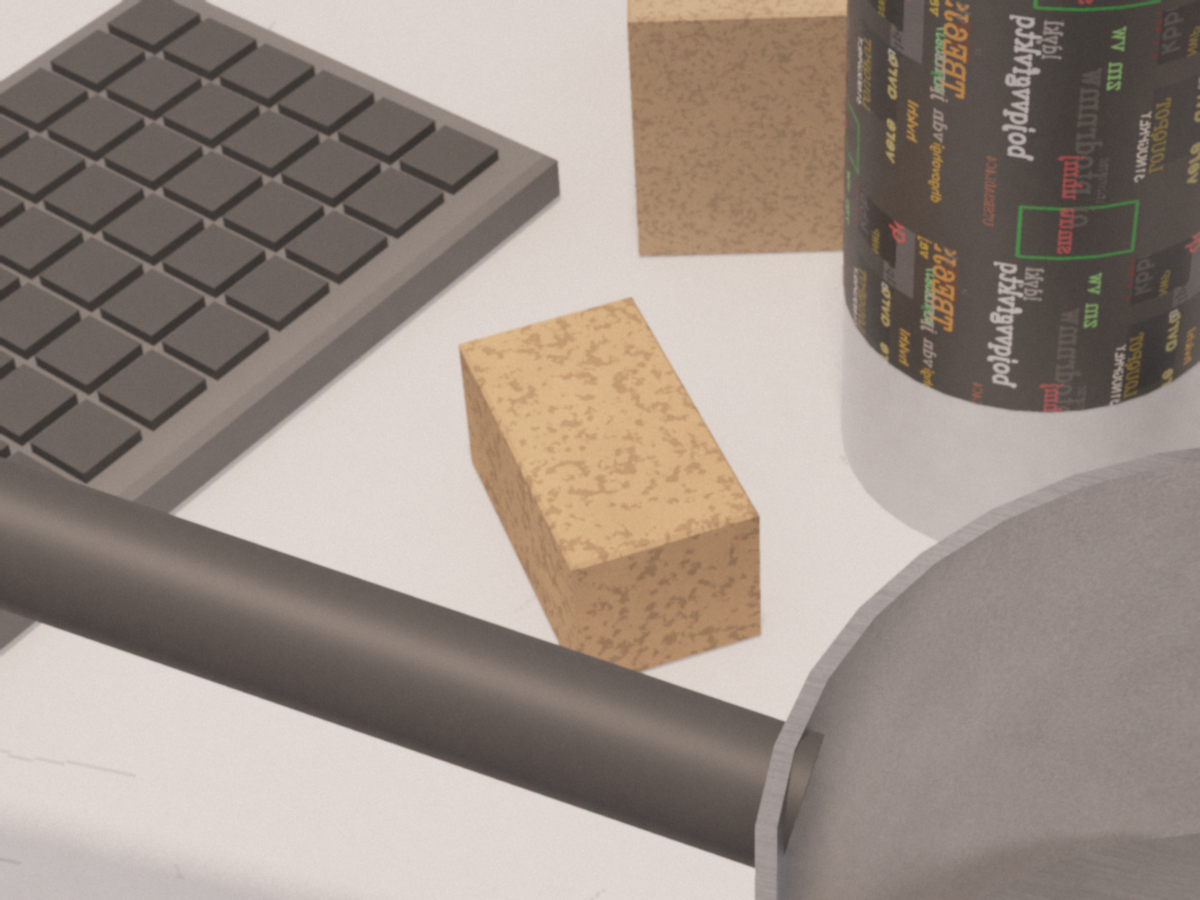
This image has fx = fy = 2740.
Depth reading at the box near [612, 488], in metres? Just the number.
0.516
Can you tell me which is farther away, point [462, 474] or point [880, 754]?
point [462, 474]
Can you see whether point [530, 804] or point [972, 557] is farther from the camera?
point [530, 804]
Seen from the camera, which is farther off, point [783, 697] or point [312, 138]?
point [312, 138]
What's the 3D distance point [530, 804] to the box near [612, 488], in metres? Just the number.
0.061
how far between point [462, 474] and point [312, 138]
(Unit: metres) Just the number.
0.104
